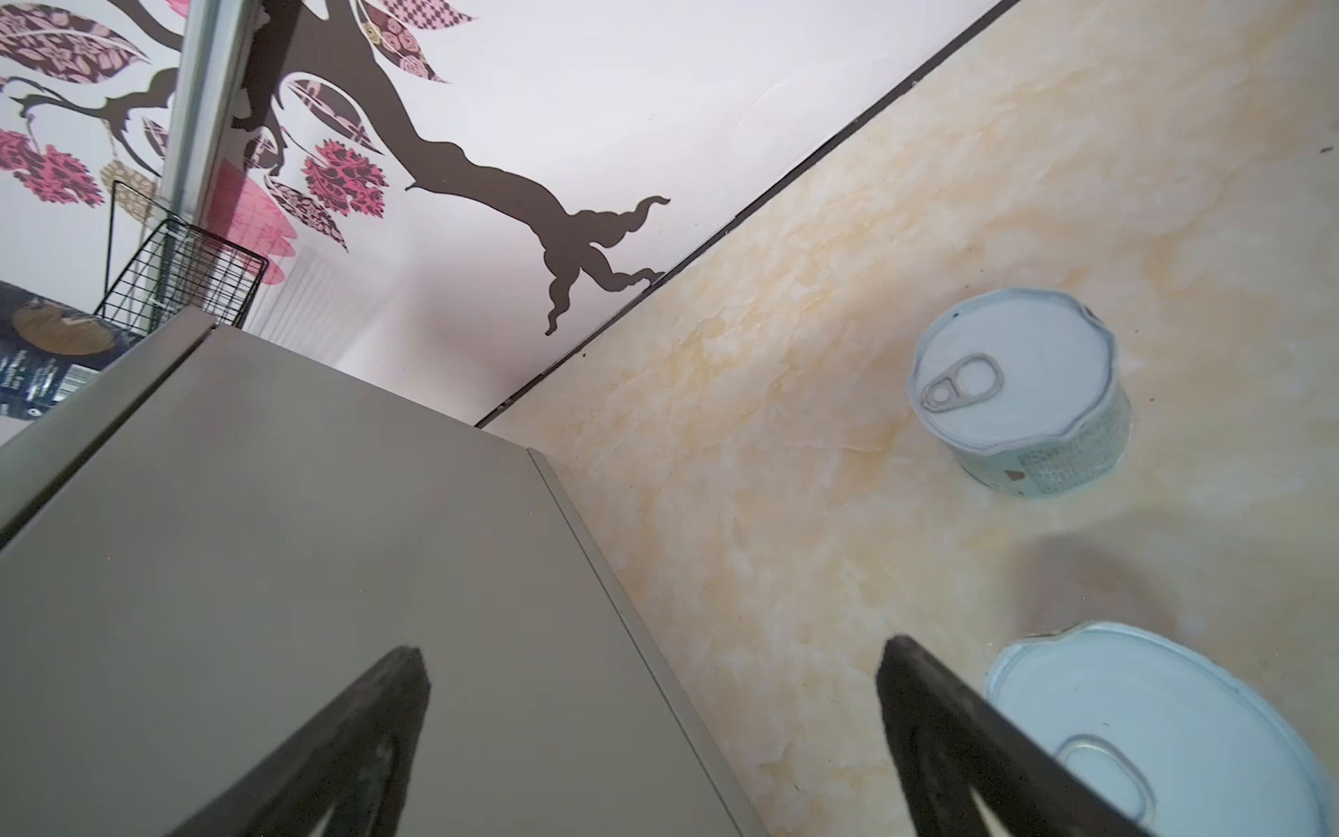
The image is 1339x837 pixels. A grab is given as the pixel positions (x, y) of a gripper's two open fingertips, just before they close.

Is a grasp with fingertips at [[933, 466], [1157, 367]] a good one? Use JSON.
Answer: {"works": true}

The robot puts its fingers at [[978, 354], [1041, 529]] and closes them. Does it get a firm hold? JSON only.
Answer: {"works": false, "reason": "finger_hits_object"}

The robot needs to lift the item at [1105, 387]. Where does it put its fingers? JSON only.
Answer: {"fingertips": [[917, 438], [1139, 347]]}

